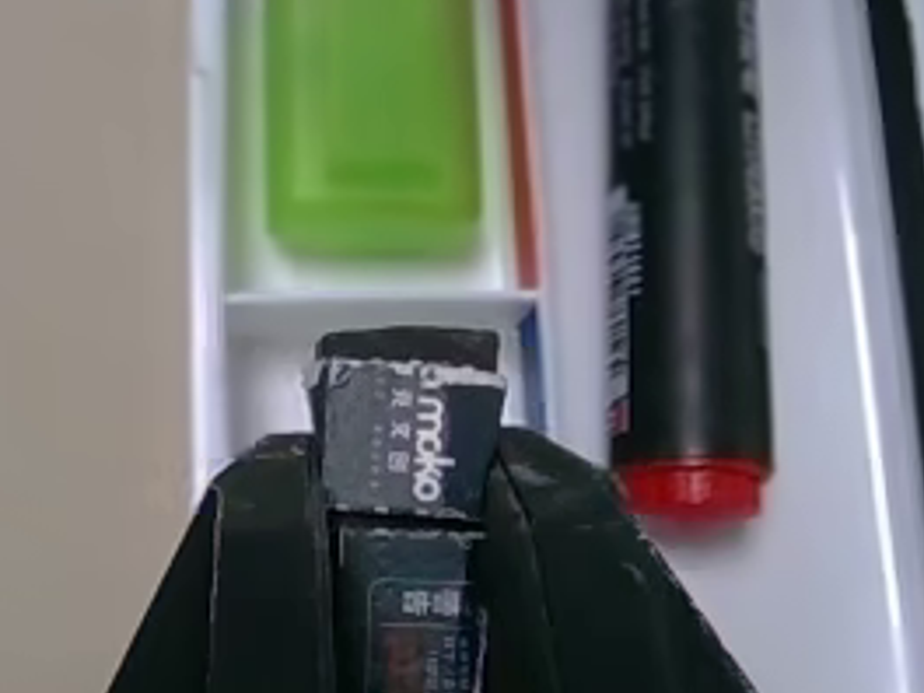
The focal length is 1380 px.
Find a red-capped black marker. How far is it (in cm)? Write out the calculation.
Location: (687, 323)
Opposite edges: (612, 50), (755, 47)
Apparent size = sqrt((755 - 612)^2 + (50 - 47)^2) = 143 px
Physical size ≈ 1.6 cm
Distance from the camera = focal length * physical size / apparent size = 1380 * 1.6 / 143 = 15.4 cm
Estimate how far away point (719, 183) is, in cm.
15.4
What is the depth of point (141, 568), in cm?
15.3
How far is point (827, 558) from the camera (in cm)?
15.3
